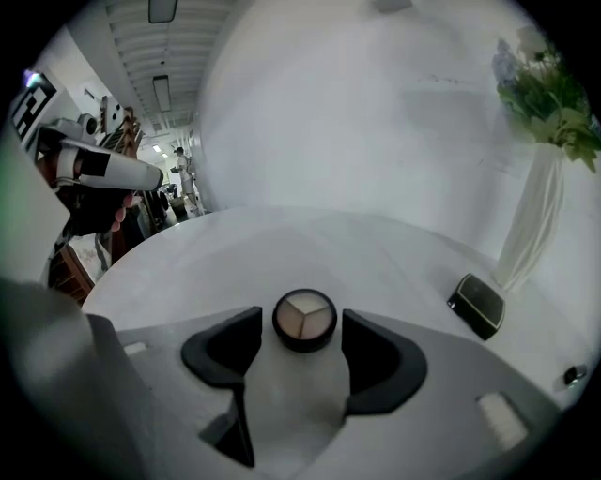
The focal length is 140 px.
1. So how far away from us is point (367,127) in this picture? Tell me briefly.
About 261 millimeters.
2. closer to camera: point (422,234) or point (232,191)? Tell me briefly.
It looks like point (422,234) is nearer.
3. What distance separates point (329,362) from point (340,350)? Tell me briefly.
approx 13 millimeters
4. what is distance of point (339,180) to the camera
Tell me briefly.
Around 376 millimeters.
5. In this image, which is closer: point (329,362) or point (271,215)? Tell me briefly.
It's point (329,362).
6. For this image, determine the depth of point (340,350). Tell me briefly.
Approximately 91 millimeters.
7. What distance is there between point (422,234) and point (367,127)? Tell me briefly.
The distance is about 267 millimeters.
